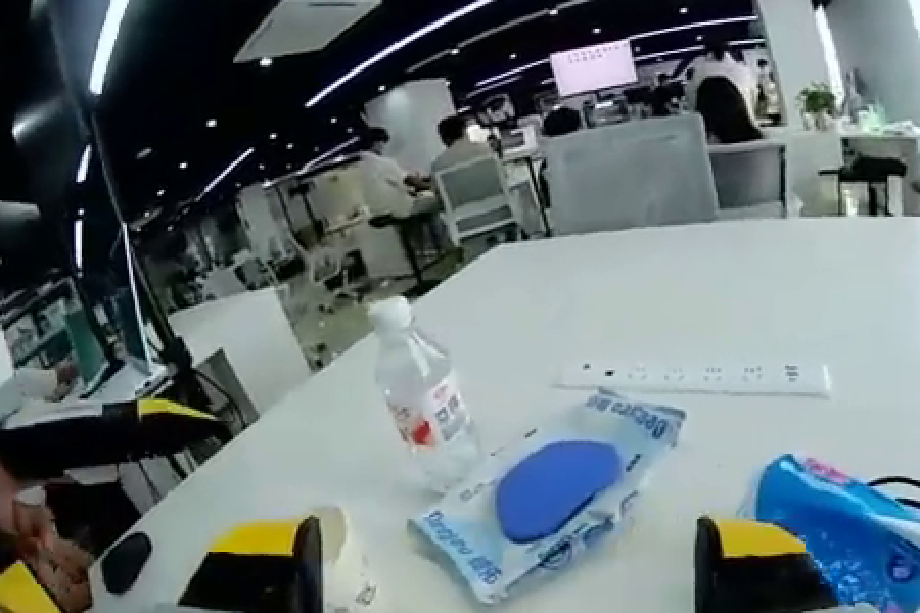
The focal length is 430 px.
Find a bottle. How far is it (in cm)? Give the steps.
Position in the image: (426, 399)
Opposite edges: (385, 404), (456, 378)
Apparent size = √((456 − 385)² + (404 − 378)²) = 76 px
Real size ≈ 6.1 cm
Distance = focal length × real size ÷ apparent size = 430 × 6.1 ÷ 76 = 34.5 cm
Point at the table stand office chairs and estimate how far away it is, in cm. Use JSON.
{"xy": [626, 170], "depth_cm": 109.6}
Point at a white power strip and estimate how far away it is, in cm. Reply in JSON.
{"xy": [692, 376], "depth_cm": 42.9}
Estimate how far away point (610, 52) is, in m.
2.678
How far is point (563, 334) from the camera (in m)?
0.610
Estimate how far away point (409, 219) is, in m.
3.860
